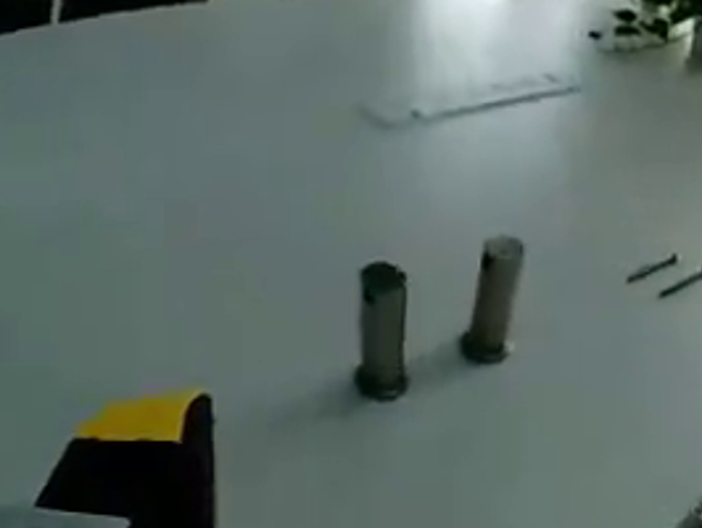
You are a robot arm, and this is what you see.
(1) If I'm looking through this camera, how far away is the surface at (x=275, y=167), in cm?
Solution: about 43.1 centimeters
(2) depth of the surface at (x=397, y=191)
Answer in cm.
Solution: about 40.6 centimeters
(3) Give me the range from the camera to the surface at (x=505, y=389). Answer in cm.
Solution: about 26.0 centimeters
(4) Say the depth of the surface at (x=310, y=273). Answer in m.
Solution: about 0.332 meters
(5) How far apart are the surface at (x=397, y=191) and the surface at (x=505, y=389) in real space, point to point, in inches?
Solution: about 7.5 inches
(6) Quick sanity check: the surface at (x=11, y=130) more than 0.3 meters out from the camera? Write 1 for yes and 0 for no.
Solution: 1
